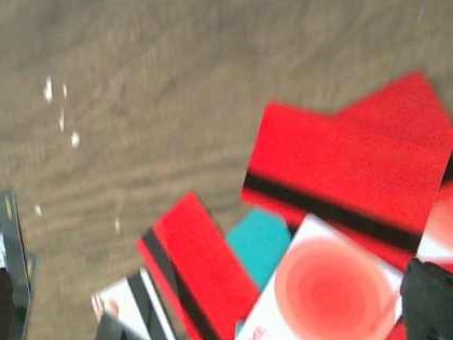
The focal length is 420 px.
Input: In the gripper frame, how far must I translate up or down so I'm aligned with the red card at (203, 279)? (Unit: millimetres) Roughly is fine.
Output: 99 mm down
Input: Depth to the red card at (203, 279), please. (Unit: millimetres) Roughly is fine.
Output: about 233 mm
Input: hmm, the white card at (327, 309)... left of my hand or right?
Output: right
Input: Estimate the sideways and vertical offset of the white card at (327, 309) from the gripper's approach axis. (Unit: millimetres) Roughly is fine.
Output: 57 mm right, then 84 mm down
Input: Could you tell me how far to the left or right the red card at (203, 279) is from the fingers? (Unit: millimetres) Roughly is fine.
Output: 1 mm left
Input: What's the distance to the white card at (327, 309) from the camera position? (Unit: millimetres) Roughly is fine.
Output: about 194 mm
